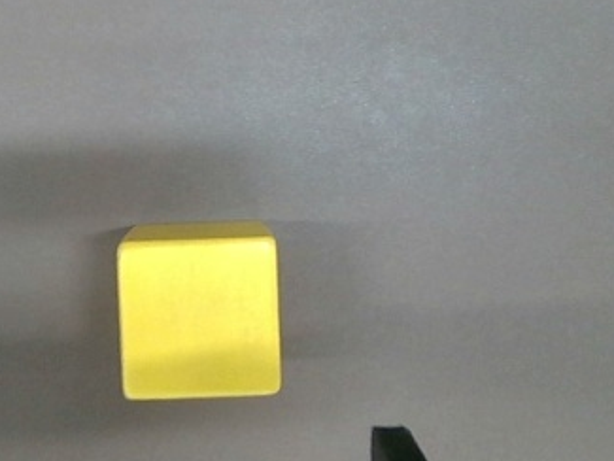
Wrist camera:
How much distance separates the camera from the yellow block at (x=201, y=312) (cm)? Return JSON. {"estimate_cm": 22.6}
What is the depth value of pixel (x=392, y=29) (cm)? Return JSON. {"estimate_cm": 27.1}
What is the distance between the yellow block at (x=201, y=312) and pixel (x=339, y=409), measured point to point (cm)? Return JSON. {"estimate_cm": 8.4}
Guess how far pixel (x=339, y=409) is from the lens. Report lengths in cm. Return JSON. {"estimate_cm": 28.5}
